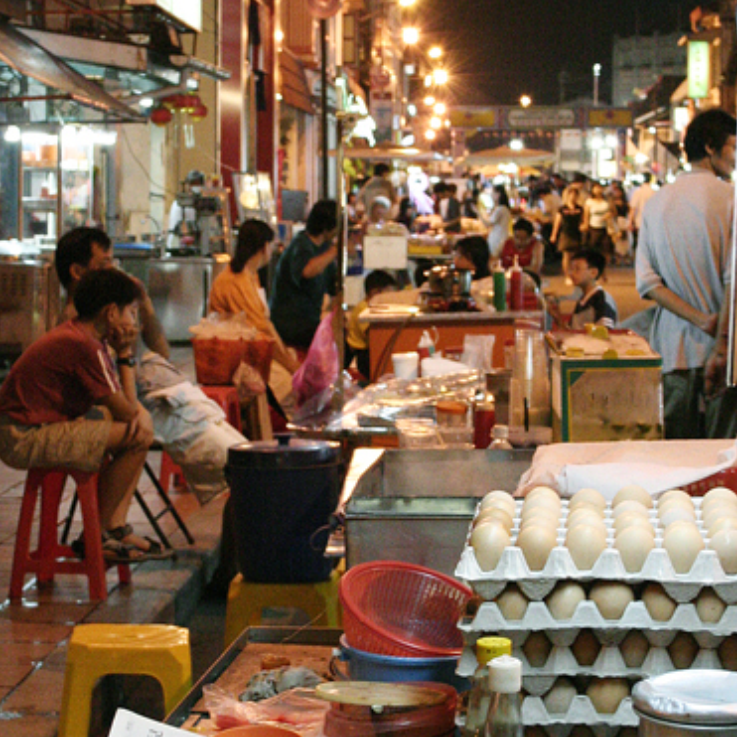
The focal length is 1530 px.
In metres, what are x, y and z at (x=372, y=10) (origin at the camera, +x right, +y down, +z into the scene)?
(0.17, -14.76, 63.28)

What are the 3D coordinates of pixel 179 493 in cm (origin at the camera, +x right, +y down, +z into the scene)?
(-138, 92, 1120)

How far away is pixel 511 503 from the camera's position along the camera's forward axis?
309 cm

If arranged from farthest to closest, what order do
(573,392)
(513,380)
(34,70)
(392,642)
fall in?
(34,70)
(513,380)
(573,392)
(392,642)

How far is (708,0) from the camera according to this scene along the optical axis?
4432 centimetres

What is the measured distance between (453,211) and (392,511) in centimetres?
3259

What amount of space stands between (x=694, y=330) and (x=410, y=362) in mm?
1818

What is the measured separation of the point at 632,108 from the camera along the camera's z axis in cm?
7891

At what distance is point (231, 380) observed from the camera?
10623 mm

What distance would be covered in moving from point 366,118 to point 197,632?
2065 inches

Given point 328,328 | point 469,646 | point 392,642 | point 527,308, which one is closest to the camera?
point 469,646

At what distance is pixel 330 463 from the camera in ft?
22.4

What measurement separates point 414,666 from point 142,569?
5576 mm

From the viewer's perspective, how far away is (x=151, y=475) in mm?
9690

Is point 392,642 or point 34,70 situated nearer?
point 392,642

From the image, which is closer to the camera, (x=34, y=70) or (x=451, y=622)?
(x=451, y=622)

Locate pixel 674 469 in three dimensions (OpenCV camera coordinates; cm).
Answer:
(76, 25, 380)

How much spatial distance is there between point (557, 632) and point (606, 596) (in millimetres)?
110

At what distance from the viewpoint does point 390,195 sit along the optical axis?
3350cm

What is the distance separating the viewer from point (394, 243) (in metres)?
15.5

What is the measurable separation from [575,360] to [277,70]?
34473 millimetres

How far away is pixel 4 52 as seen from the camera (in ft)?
60.7

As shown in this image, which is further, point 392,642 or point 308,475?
point 308,475
